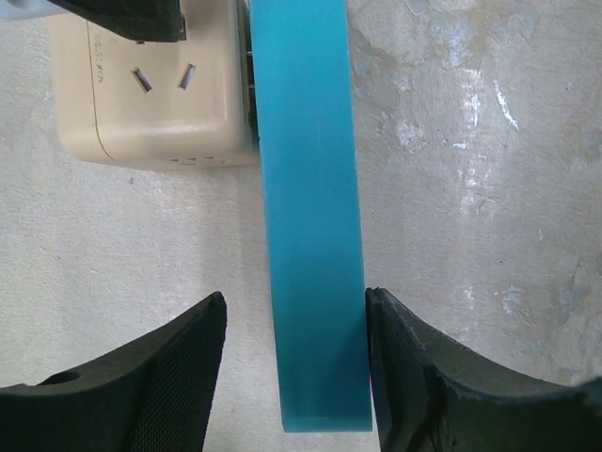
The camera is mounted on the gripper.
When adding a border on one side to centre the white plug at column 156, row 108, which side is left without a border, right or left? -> right
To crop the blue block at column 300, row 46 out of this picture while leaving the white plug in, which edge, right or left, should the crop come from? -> right
